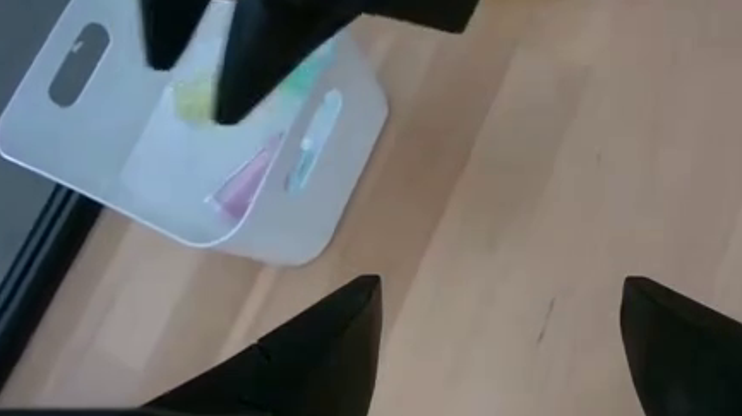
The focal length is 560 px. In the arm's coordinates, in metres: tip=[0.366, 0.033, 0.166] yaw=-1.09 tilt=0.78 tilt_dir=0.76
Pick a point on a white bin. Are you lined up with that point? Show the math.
White bin: pixel (107, 137)
Where the gripper would land, going straight down: (565, 388)
Error right in the picture ≈ -0.274 m
Error up in the picture ≈ 0.155 m
Picture right, in the arm's axes = (cos(yaw), sin(yaw)) = (cos(-1.09), sin(-1.09)) = (0.462, -0.887)
Picture up, in the arm's axes = (-sin(yaw), cos(yaw)) = (0.887, 0.462)
Move = error right × picture right + error up × picture up = -0.274 × (0.462, -0.887) + 0.155 × (0.887, 0.462) = (0.011, 0.315) m
Target = tip + move = (0.366, 0.033) + (0.011, 0.315) = (0.377, 0.348) m
Length of the move = √(0.011² + 0.315²) = 0.315 m
Lined up (within 0.02 m)? 0.315 ≥ 0.02, so no
